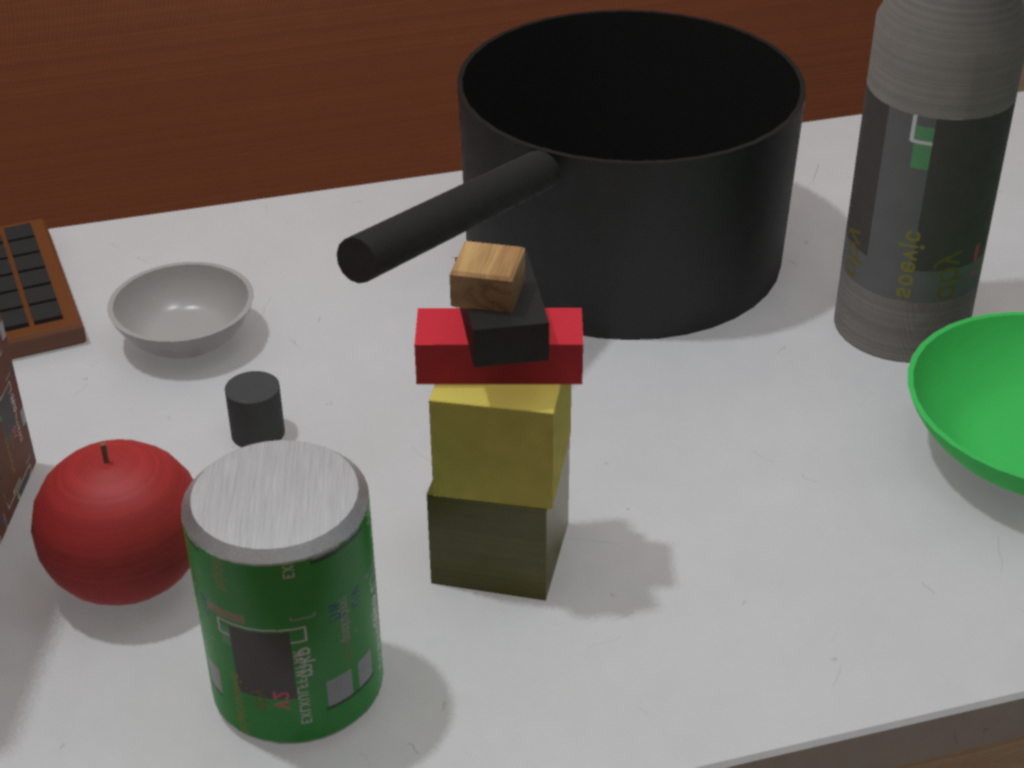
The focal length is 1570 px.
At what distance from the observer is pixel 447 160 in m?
1.28

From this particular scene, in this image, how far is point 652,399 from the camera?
2.783 ft

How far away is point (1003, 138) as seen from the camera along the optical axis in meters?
0.81

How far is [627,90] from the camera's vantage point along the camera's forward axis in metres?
1.01

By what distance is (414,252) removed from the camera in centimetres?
73.2

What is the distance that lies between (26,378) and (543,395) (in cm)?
34.4

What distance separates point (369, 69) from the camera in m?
1.21

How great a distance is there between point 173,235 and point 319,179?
283 millimetres

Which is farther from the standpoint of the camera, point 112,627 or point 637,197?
point 637,197

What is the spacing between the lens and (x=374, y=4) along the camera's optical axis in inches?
46.59

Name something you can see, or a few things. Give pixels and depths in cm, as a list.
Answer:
- pot (619,214): 84.3 cm
- cylinder (254,408): 80.0 cm

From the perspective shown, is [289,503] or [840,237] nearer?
[289,503]

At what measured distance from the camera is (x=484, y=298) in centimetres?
64.6

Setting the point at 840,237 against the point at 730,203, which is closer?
the point at 730,203

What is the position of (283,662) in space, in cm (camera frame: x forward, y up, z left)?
(62.4, -11.1, 9.1)

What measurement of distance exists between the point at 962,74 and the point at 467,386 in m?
0.30

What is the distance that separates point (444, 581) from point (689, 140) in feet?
1.33

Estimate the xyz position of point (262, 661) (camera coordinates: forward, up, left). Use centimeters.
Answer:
(62.4, -11.0, 9.9)
